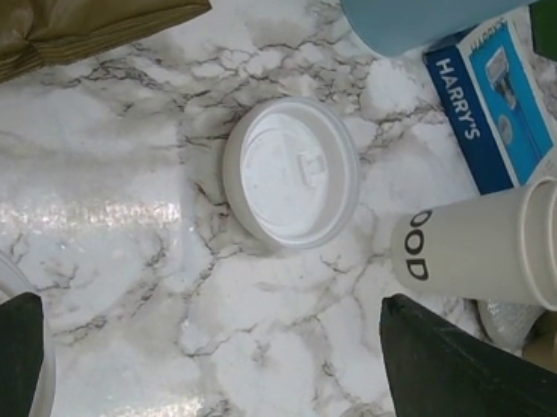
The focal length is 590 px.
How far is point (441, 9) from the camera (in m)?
0.407
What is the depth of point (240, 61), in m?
0.379
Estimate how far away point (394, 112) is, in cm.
47.6
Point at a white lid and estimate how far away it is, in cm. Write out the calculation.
Position in the image: (290, 163)
Edge pixels: (291, 98), (291, 247)
Apparent size = 247 - 98 = 149 px
Real size ~ 9.0 cm
Distance from the camera = focal length * real size / apparent size = 590 * 9.0 / 149 = 35.6 cm
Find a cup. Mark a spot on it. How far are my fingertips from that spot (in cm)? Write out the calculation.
Where the fingertips would meet: pixel (211, 310), depth ~ 14.9 cm
Cup: pixel (462, 250), depth ~ 40.3 cm
Forward = object depth - fingertip depth = 40.3 - 14.9 = 25.4 cm
Right of the fingertips ~ 16.1 cm
Down from the fingertips ~ -0.9 cm
Distance = sqrt(forward**2 + right**2 + down**2) = sqrt(25.4**2 + 16.1**2 + (-0.9)**2) = 30.1 cm
